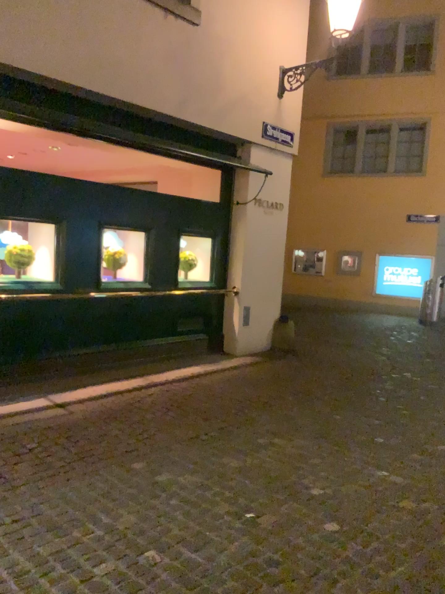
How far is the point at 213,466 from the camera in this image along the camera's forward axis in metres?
3.55

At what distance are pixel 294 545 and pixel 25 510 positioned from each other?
5.03ft

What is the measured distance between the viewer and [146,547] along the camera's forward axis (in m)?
2.54

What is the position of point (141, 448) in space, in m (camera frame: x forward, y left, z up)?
(3.82, 0.62, -1.21)

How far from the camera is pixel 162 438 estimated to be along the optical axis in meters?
4.03

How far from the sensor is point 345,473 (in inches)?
138

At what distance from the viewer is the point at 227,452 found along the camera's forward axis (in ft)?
12.5

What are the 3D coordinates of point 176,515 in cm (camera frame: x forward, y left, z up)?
(287, 26, -129)

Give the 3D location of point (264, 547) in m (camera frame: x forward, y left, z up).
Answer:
(2.58, -0.22, -1.33)

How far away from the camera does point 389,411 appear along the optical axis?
4.93 meters

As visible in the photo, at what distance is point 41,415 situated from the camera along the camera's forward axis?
4.32 metres

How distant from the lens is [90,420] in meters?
4.32

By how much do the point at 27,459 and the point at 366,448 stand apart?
258 cm

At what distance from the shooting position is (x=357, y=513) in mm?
2979
